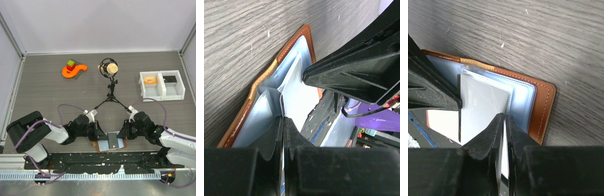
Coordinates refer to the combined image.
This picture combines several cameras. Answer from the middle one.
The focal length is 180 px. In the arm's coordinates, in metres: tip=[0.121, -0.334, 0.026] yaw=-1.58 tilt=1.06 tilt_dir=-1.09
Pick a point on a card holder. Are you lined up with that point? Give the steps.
Card holder: at (296, 93)
Spot straight below the gripper: (267, 115)
Gap right in the picture ≈ 0.032 m
Gap up in the picture ≈ 0.011 m
Picture right, in the arm's axes = (cos(yaw), sin(yaw)) = (cos(-1.58), sin(-1.58)) = (-0.009, -1.000)
Picture up, in the arm's axes = (-sin(yaw), cos(yaw)) = (1.000, -0.009)
Move = gap right * picture right + gap up * picture up = 0.032 * (-0.009, -1.000) + 0.011 * (1.000, -0.009) = (0.011, -0.032) m
Goal = tip + move = (0.121, -0.334) + (0.011, -0.032) = (0.132, -0.366) m
Length of the move = sqrt(0.011^2 + (-0.032)^2) = 0.034 m
Lined up (within 0.02 m)? 0.034 >= 0.02, so no
